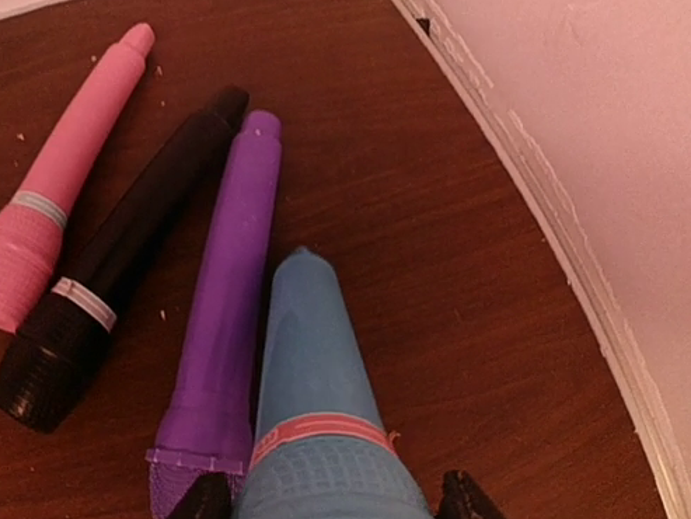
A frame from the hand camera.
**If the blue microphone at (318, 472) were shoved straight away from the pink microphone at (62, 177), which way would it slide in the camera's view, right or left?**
Right

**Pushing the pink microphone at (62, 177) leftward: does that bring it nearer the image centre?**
No

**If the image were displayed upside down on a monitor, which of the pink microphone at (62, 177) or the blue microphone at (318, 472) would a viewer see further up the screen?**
The blue microphone

